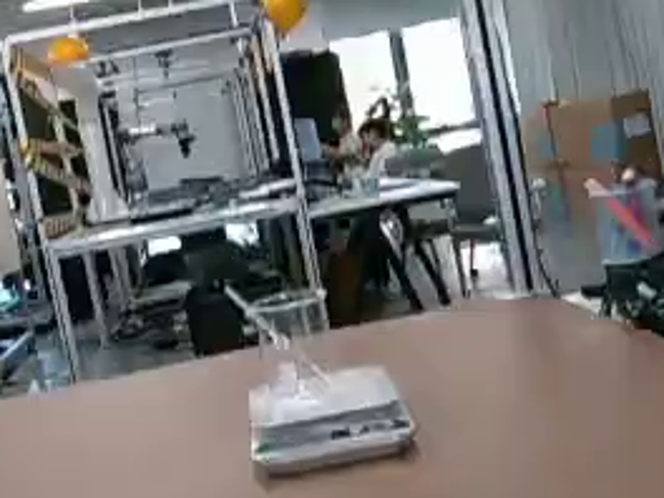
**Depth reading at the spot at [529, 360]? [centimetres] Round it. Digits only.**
109

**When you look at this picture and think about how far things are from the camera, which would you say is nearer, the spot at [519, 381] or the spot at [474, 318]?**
spot at [519, 381]

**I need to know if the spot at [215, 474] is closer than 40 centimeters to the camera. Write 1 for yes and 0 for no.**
0

